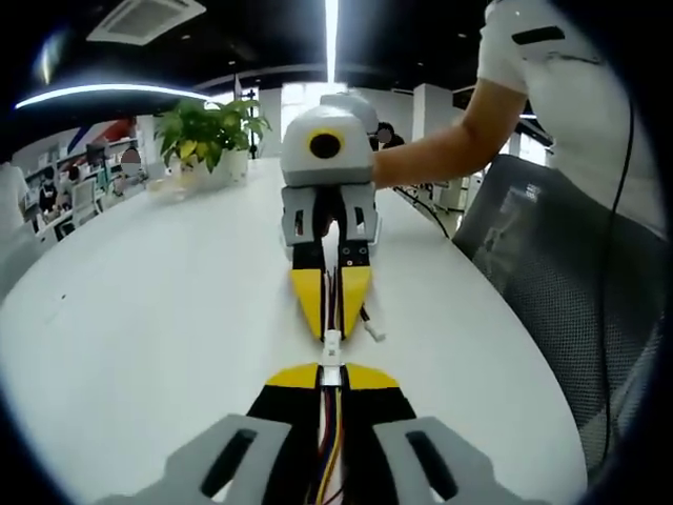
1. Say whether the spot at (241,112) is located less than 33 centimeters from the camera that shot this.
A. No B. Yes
A
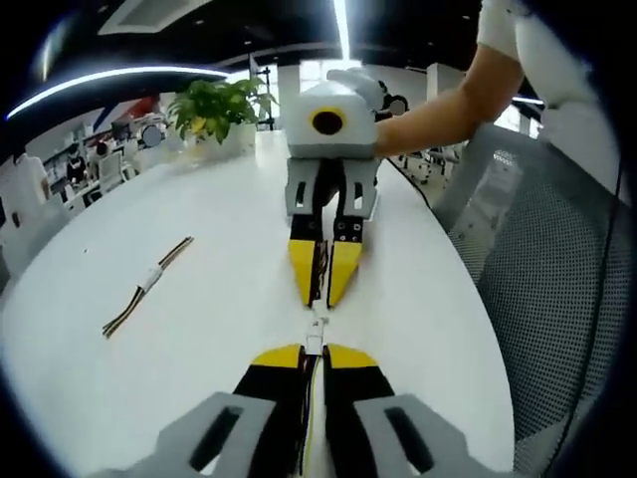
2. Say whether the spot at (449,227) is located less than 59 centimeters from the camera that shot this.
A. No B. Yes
B
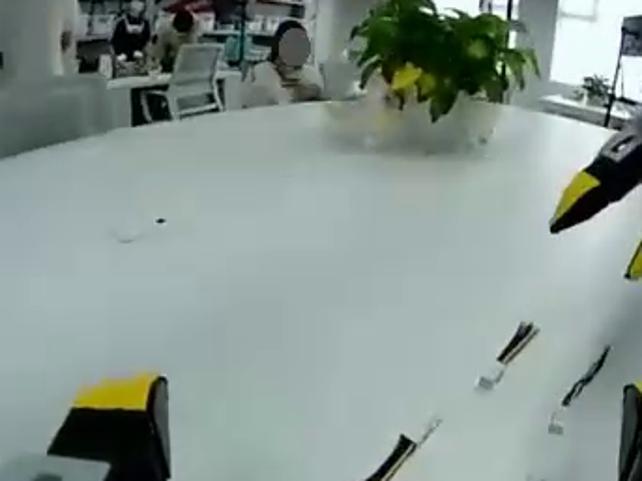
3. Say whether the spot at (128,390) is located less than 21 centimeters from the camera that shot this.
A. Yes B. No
A
